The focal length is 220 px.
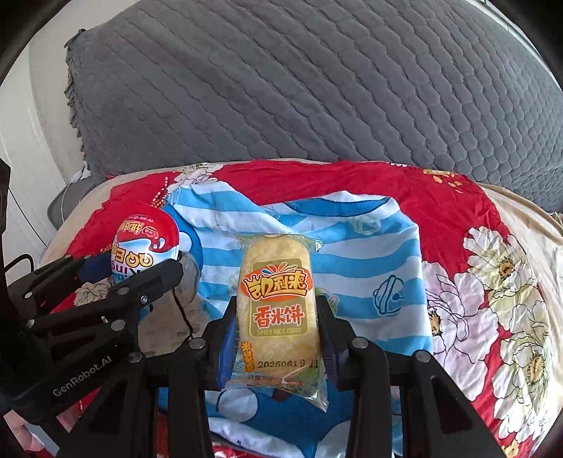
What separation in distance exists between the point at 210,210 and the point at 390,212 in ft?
0.62

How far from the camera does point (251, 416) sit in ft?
0.43

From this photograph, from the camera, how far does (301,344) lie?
0.288 feet

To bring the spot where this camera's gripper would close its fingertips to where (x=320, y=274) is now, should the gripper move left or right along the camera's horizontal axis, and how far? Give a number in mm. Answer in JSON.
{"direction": "right", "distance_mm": 39}

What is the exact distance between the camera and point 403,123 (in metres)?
0.34

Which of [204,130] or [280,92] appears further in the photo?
[204,130]

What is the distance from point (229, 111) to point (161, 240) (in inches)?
15.09

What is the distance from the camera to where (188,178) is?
37.2cm

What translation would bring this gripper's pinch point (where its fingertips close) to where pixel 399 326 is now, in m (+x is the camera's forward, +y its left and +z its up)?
(0.006, -0.088, -0.023)

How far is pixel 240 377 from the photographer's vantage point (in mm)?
87

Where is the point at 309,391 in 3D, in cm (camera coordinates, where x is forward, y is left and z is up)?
(8.5, -1.4, -6.9)

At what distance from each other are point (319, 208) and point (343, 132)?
0.932 ft

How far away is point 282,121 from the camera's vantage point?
1.277 ft

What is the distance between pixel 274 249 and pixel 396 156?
0.42 metres

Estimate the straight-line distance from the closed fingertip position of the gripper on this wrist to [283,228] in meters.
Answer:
0.10

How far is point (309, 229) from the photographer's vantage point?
221 mm

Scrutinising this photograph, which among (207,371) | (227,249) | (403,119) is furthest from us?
(403,119)

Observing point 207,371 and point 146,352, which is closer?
point 207,371

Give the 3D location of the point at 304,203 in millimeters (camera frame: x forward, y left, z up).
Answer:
(207, -24, 41)

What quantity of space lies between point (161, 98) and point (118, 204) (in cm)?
26.7

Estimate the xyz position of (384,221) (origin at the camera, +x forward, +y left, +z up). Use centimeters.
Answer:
(18.3, -9.7, 2.3)

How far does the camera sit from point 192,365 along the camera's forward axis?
0.06 meters

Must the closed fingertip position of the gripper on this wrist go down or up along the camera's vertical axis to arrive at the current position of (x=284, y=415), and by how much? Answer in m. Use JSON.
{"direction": "down", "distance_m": 0.094}

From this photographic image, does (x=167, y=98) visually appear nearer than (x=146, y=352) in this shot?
No

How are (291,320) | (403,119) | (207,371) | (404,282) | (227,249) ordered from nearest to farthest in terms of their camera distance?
(207,371) → (291,320) → (404,282) → (227,249) → (403,119)

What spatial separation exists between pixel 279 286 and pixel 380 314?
0.11 metres

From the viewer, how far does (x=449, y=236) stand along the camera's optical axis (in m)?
0.22
